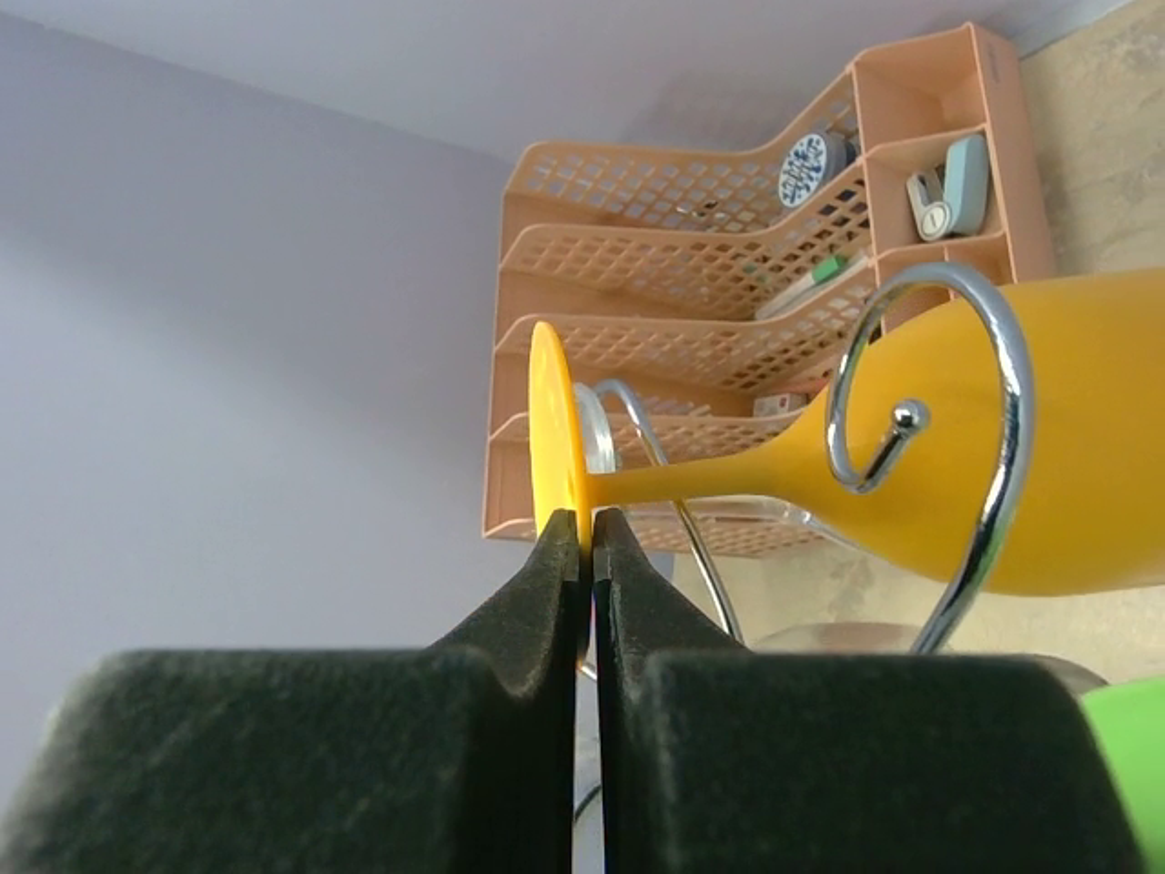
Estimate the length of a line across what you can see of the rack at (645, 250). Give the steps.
True size ~ 41.2 cm
Opposite edges: (494, 351), (1040, 196)
Size in pixels = sqrt((1040 - 494)**2 + (351 - 196)**2) = 568 px
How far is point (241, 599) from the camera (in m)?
0.704
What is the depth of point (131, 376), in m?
0.672
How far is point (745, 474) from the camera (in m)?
0.159
